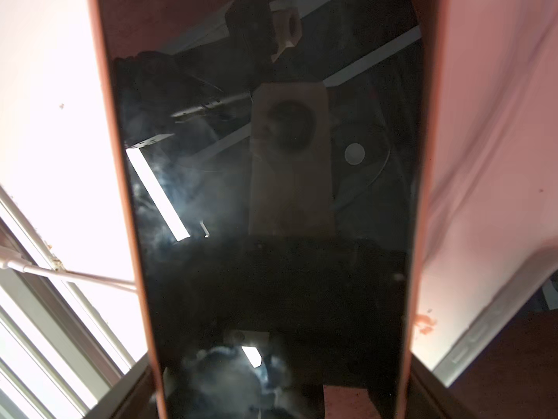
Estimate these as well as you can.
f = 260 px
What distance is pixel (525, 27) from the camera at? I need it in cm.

I'd estimate 9.1 centimetres.

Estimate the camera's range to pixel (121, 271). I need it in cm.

Pixel (121, 271) sits about 13.7 centimetres away.

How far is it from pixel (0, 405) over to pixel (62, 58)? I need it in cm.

About 22.0 centimetres.

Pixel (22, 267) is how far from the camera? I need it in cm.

It's 13.8 centimetres away.

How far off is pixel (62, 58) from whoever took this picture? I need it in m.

Looks like 0.105 metres.

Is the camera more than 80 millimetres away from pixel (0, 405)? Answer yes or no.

yes

